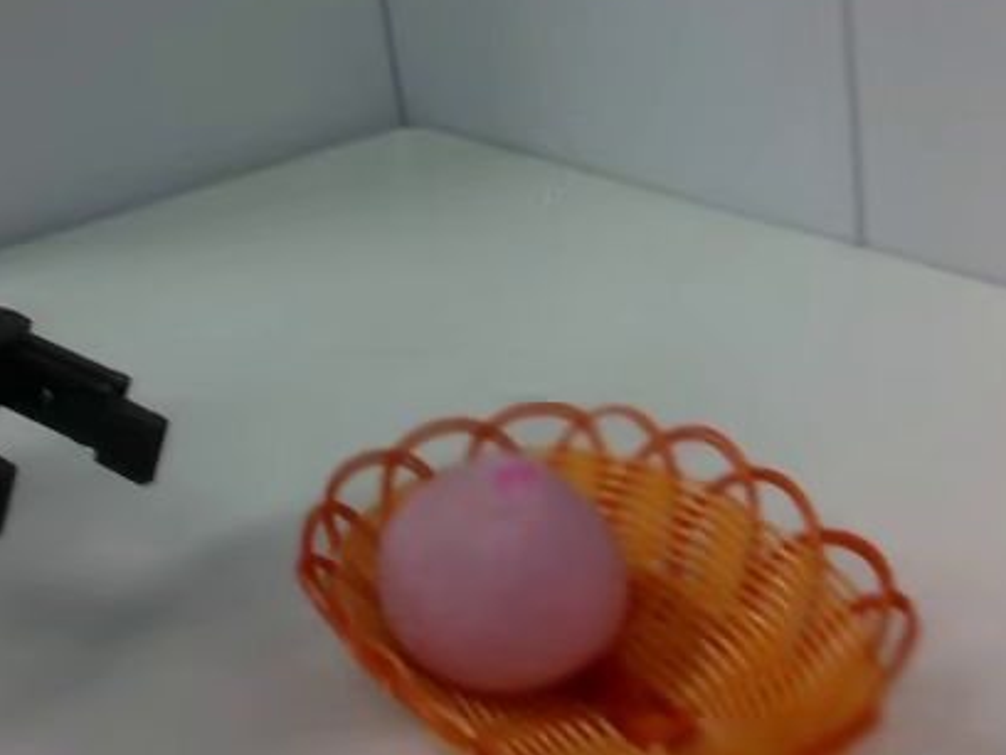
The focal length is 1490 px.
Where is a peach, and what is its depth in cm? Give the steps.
Position in the image: (499, 576)
Edges: (447, 469), (555, 685)
Size in pixels = √((555 − 447)² + (685 − 469)²) = 241 px
Physical size ≈ 6.1 cm
Depth = focal length × physical size ÷ size in pixels = 1490 × 6.1 ÷ 241 = 37.7 cm
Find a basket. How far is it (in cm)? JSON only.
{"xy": [777, 662], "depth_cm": 37.6}
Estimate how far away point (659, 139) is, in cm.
76.2
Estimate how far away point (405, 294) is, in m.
0.705
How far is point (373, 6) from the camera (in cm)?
97.5
